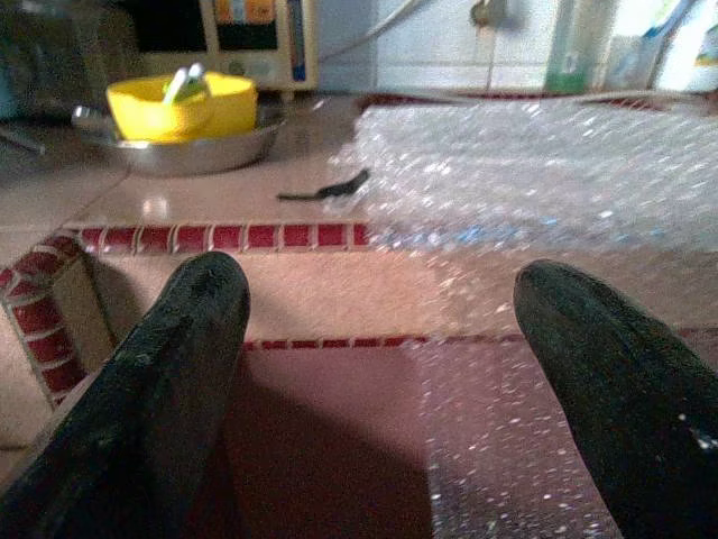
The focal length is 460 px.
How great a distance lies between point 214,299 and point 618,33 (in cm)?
87.6

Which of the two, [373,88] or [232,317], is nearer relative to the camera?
[232,317]

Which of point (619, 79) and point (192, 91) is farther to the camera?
point (619, 79)

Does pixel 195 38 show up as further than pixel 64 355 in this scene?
Yes

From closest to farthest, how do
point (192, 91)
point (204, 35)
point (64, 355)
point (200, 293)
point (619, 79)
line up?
1. point (200, 293)
2. point (64, 355)
3. point (192, 91)
4. point (204, 35)
5. point (619, 79)

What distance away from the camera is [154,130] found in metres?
0.310

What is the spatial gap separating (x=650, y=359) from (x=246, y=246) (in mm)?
224

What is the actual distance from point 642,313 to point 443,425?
239 mm

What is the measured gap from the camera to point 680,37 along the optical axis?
0.700 meters

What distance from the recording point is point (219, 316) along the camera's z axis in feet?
0.271

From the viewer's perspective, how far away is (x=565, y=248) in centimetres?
24.8

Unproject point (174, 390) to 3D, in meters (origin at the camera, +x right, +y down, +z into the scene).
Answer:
(-0.027, 0.017, 0.065)

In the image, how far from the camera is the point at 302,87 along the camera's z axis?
23.37 inches

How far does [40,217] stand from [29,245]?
0.044m

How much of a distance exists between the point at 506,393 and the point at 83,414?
10.53 inches

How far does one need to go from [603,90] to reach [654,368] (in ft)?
2.681

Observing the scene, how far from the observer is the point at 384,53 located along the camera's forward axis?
726mm

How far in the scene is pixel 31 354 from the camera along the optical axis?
0.771 ft

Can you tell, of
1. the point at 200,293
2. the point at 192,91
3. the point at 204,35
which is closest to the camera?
the point at 200,293

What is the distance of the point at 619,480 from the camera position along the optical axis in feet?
0.231

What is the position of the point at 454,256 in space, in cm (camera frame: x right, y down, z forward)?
(5.0, -0.7, 25.0)

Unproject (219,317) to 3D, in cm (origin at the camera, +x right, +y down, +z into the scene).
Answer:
(-2.6, 0.9, 8.2)

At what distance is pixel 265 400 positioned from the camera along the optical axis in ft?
1.156
